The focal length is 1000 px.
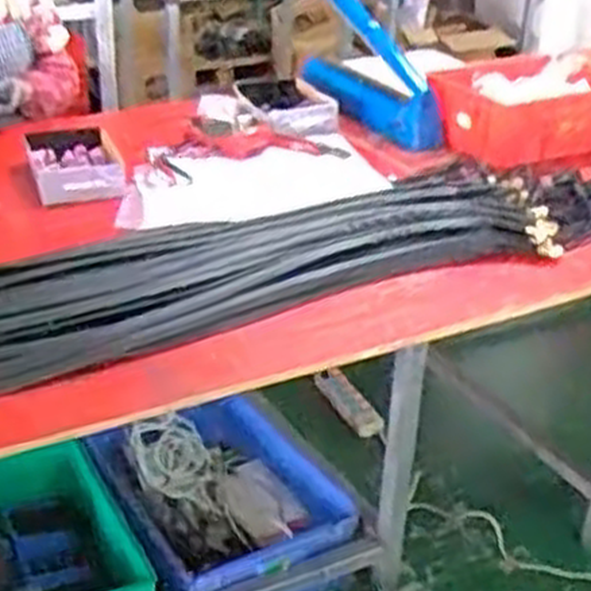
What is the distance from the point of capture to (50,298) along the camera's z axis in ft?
4.992

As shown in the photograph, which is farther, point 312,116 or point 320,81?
point 320,81

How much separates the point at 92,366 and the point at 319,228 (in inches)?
20.22

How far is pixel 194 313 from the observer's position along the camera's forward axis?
1.529m

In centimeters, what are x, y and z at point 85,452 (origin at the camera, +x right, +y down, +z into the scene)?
(-44.3, 33.1, 206.5)

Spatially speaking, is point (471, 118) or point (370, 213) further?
point (471, 118)

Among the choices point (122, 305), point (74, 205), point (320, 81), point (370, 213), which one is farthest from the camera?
point (320, 81)

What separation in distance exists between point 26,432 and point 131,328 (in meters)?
0.241

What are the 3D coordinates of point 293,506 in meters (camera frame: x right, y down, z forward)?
(-0.005, 0.479, 2.236)

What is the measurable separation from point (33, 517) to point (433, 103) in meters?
1.225

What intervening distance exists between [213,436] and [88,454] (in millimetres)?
311

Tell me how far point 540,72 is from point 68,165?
3.437 feet

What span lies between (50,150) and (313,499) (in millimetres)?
967

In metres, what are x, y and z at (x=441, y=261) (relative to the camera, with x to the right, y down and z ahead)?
(0.249, -0.057, 1.737)

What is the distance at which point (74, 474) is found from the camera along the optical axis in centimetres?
203.9

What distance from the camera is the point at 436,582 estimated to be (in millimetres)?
2095

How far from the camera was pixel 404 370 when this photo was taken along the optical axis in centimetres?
188.7

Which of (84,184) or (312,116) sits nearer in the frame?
(84,184)

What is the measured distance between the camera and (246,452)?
2.252 m

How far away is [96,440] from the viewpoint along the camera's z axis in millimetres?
2124

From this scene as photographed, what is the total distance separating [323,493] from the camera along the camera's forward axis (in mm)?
2243

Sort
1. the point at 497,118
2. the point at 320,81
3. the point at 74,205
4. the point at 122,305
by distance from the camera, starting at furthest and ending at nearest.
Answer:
the point at 320,81
the point at 497,118
the point at 74,205
the point at 122,305

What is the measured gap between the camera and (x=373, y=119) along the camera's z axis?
227.1cm
